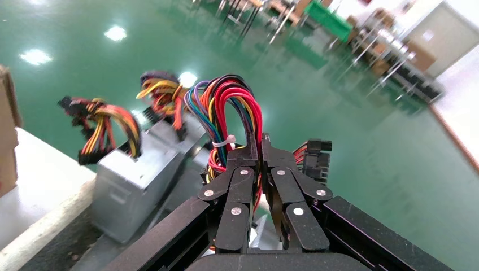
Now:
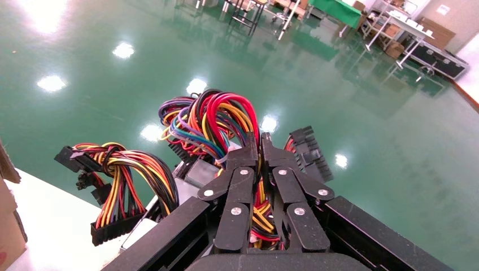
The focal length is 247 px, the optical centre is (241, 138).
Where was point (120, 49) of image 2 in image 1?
[112, 31]
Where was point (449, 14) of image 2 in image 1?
[433, 40]
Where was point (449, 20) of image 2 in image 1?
[432, 45]
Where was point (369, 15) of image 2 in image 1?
[360, 31]
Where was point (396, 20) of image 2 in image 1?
[383, 39]
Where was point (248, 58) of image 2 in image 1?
[238, 57]
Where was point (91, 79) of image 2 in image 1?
[81, 57]
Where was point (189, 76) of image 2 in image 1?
[178, 67]
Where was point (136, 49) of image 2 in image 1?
[129, 34]
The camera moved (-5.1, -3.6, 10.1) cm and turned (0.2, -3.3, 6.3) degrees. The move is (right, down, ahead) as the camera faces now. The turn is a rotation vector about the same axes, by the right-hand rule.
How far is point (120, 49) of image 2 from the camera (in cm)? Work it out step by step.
In image 1: (112, 31)
Lens distortion: small
With the camera's turn undone = (112, 31) rotated by (-0.2, 3.3, -6.3) degrees = (119, 49)
Parallax in x = 119 - 120 = -1 px, too small to triangulate
Depth by eye ≈ 211.4 cm
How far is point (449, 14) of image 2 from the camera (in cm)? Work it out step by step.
In image 1: (433, 40)
Lens distortion: small
With the camera's turn undone = (433, 40) rotated by (-0.2, 3.3, -6.3) degrees = (444, 14)
Parallax in x = 444 - 449 = -5 px, too small to triangulate
Depth by eye ≈ 480.4 cm
